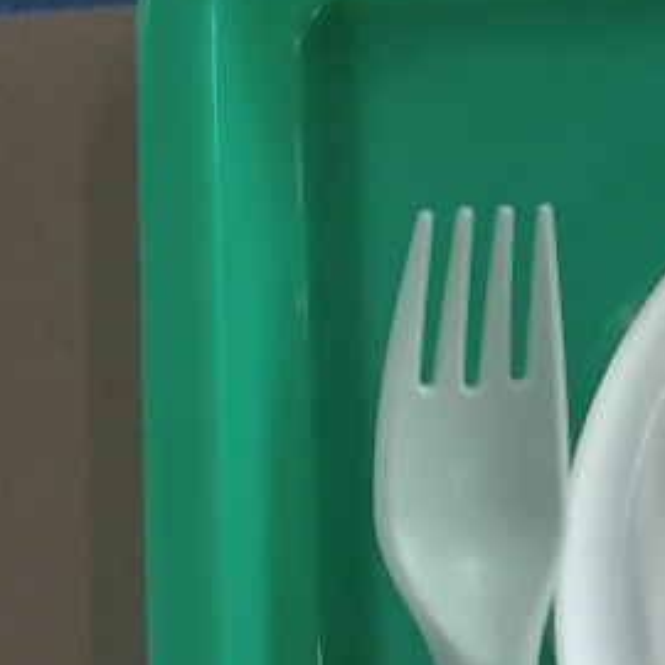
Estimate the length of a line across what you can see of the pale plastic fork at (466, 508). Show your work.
Physical size ≈ 2.4 cm
Edge pixels: (375, 508), (565, 508)
Apparent size = 565 - 375 = 190 px
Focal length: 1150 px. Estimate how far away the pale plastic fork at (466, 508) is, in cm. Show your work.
Depth = focal length · physical size / apparent size = 1150 · 2.4 / 190 = 14.5 cm
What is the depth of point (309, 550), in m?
0.186
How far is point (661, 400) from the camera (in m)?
0.185
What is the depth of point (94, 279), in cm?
20.4
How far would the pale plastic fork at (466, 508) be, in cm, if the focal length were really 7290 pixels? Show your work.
Depth = focal length · physical size / apparent size = 7290 · 2.4 / 190 = 92.1 cm
